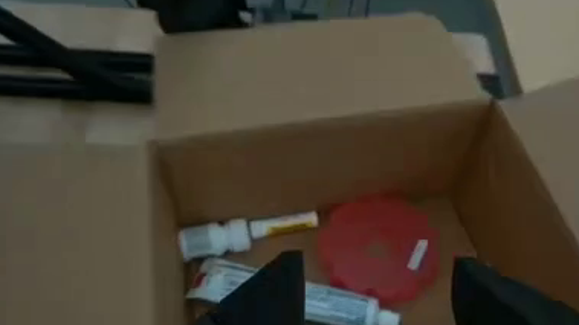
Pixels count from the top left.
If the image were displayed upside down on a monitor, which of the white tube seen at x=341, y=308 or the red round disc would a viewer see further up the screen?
the white tube
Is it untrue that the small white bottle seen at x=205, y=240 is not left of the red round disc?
yes
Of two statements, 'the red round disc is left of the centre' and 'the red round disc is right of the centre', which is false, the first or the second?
the first
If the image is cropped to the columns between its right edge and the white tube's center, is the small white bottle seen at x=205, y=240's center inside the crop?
no
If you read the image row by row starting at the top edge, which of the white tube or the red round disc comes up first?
the red round disc
